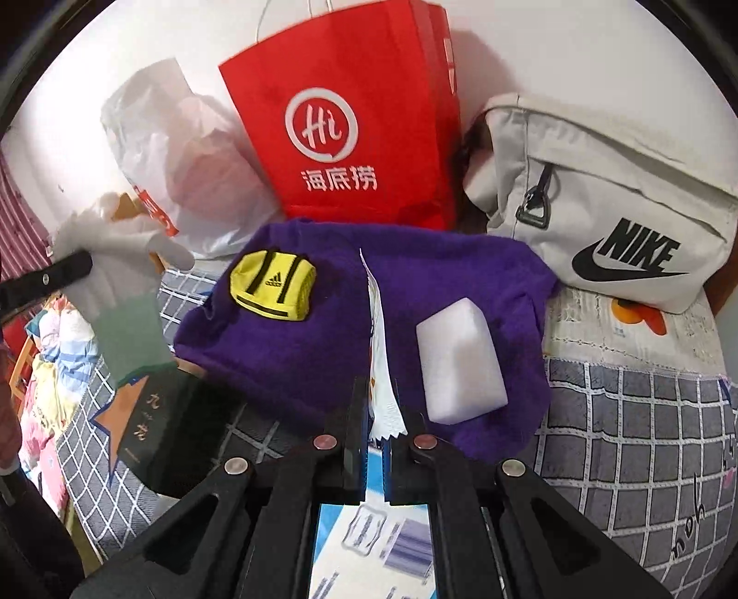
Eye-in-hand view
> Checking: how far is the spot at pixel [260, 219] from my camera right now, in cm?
Approximately 36.7 cm
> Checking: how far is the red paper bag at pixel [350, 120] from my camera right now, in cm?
Approximately 21.9 cm
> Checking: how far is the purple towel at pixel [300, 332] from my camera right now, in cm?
Approximately 27.3 cm
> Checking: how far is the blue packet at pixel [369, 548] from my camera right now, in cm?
Approximately 10.8 cm
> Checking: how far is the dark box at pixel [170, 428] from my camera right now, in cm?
Approximately 17.0 cm
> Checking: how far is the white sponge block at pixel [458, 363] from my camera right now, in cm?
Approximately 17.8 cm
